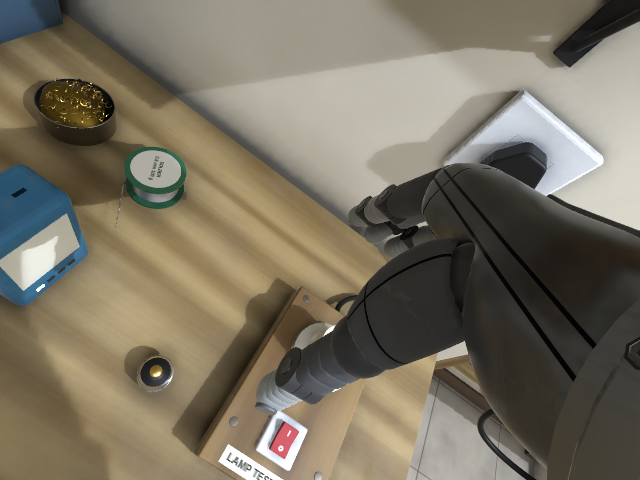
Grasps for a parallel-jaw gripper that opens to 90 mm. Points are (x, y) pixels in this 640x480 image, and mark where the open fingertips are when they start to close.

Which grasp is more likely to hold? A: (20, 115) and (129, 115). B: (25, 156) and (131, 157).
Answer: A

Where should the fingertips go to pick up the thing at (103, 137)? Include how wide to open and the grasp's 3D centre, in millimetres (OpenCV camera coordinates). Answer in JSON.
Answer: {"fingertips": [[23, 114], [128, 115]], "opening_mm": 86, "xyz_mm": [-242, -125, 333]}

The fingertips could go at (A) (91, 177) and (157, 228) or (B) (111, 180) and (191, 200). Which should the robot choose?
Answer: B

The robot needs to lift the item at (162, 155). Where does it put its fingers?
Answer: [[112, 178], [194, 186]]

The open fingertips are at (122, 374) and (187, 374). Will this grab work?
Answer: Yes

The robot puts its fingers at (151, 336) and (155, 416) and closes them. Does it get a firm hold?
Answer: Yes

